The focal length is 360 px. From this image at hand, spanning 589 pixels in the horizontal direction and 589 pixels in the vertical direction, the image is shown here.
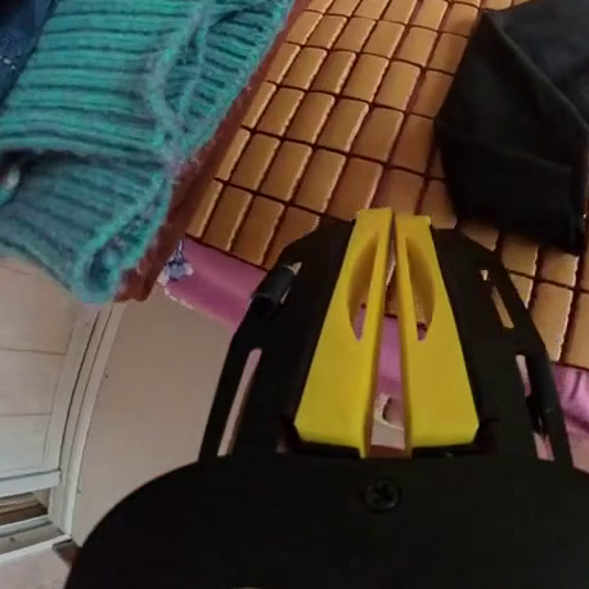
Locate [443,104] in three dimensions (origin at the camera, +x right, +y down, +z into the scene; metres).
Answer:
(0.095, -0.124, 0.201)

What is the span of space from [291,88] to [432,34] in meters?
0.12

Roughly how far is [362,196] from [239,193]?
0.09 metres

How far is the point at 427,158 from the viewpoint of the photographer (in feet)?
0.67

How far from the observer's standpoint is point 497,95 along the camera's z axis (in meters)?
0.18

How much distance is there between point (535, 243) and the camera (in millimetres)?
177

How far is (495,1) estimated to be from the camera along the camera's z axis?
20.2cm

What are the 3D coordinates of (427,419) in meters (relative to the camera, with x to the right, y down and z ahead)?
(0.024, 0.025, 0.065)

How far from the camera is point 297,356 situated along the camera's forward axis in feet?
0.26

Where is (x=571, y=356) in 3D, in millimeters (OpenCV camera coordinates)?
(151, 44, 165)

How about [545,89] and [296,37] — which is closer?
[545,89]

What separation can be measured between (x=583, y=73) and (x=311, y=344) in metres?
0.27

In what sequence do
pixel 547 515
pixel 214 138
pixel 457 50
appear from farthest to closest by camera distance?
pixel 457 50 → pixel 214 138 → pixel 547 515

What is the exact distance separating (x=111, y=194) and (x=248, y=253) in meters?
0.12

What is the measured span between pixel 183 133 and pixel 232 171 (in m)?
0.12

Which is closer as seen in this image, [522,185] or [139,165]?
[139,165]

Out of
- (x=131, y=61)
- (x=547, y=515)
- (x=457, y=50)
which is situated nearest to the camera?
(x=547, y=515)

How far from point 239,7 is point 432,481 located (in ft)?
0.61

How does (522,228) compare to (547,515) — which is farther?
(522,228)

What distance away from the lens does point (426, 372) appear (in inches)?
2.83

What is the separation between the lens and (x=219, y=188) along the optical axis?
250 mm

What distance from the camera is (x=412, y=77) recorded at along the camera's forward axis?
0.22 m

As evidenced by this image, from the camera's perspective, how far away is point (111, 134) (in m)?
0.11
